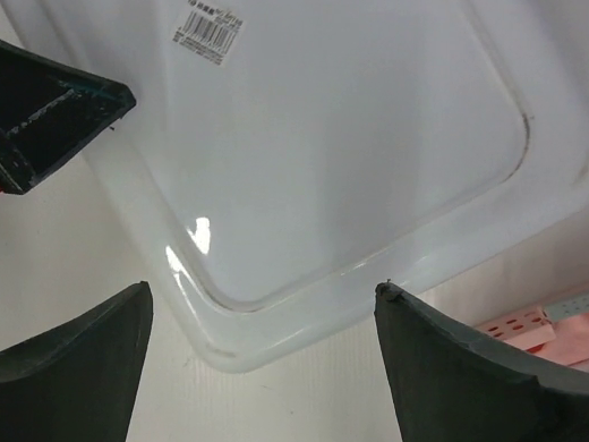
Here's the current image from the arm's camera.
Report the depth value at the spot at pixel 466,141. 24.2 cm
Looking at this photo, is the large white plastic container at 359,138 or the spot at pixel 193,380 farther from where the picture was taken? the spot at pixel 193,380
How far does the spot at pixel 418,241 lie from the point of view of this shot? 24.4 cm
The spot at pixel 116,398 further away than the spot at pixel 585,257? no
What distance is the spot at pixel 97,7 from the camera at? 25.6 cm
